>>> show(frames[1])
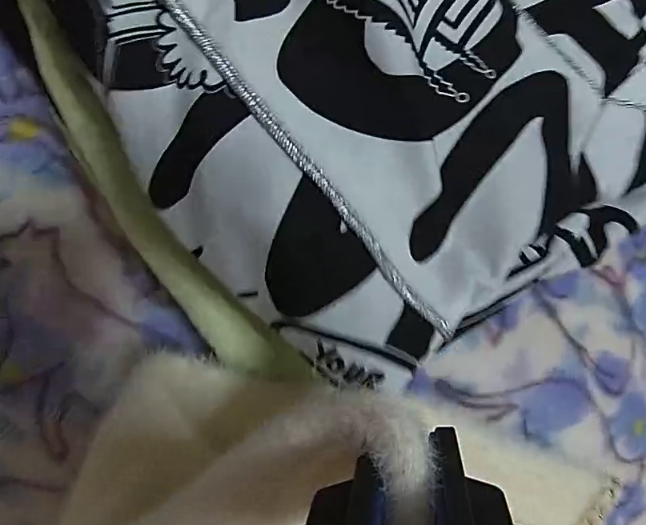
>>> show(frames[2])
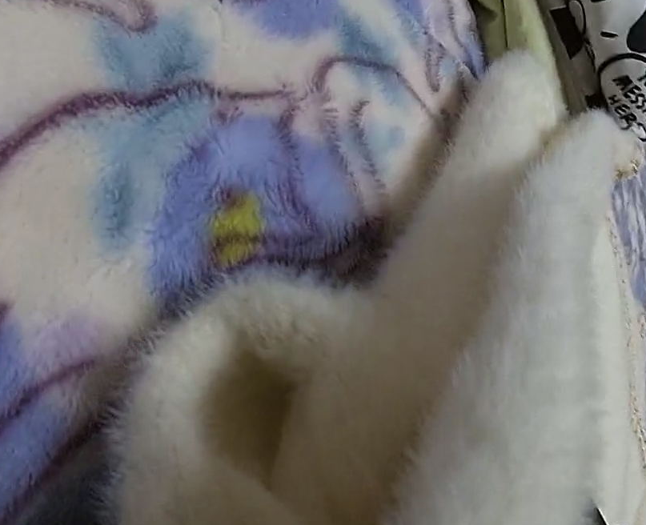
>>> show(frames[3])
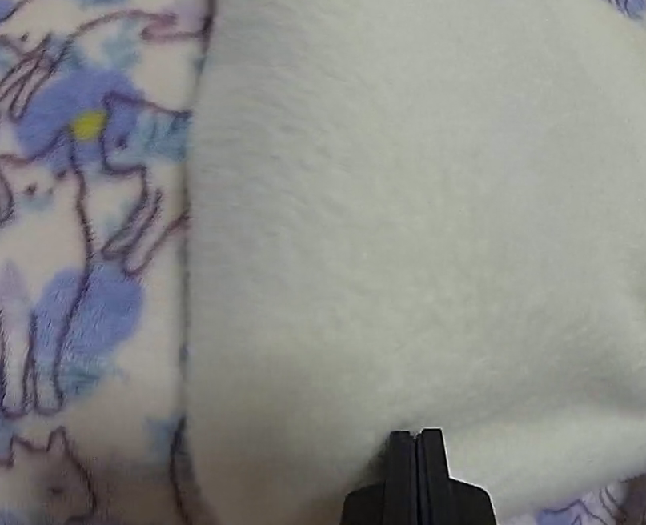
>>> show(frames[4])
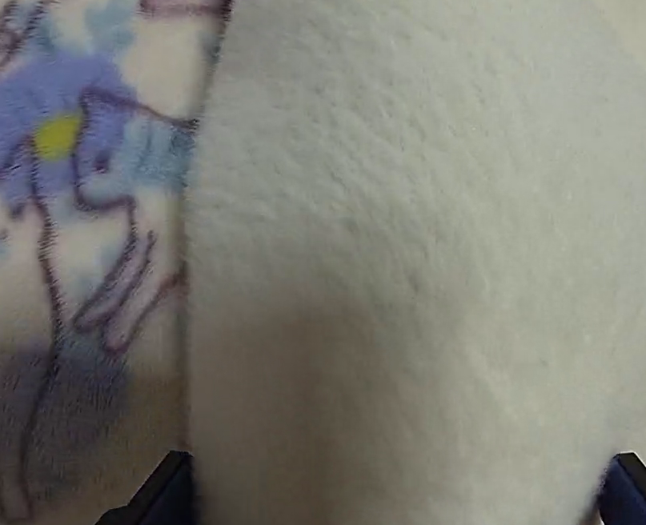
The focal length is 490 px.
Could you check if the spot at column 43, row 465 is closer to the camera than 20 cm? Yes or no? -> yes
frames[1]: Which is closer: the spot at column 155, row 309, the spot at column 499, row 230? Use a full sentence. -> Of the two, the spot at column 155, row 309 and the spot at column 499, row 230, the one nearest the camera is the spot at column 499, row 230.
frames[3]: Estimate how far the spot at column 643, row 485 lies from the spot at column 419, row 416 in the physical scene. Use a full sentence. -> Taking depth into account, the spot at column 419, row 416 and the spot at column 643, row 485 are 22.1 cm apart.
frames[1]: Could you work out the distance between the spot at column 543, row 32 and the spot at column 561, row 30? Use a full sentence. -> The straight-line distance between the spot at column 543, row 32 and the spot at column 561, row 30 is 0.9 cm.
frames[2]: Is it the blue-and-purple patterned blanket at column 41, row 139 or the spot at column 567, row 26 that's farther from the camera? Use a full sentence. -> Of the blue-and-purple patterned blanket at column 41, row 139 and the spot at column 567, row 26, the camera is farther from the spot at column 567, row 26.
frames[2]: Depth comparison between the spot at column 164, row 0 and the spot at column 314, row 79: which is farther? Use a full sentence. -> Between the spot at column 164, row 0 and the spot at column 314, row 79, the one lying at greater depth is the spot at column 314, row 79.
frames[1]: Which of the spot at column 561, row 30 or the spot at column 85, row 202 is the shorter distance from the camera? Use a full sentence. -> Out of the spot at column 561, row 30 and the spot at column 85, row 202, closest to the camera is the spot at column 561, row 30.
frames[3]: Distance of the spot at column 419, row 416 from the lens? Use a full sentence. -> From where the picture was taken, the spot at column 419, row 416 is about 12.2 cm away.
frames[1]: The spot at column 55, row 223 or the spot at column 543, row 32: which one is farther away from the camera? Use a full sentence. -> Ranking the spot at column 55, row 223 and the spot at column 543, row 32 by depth, the farther comes out as the spot at column 55, row 223.
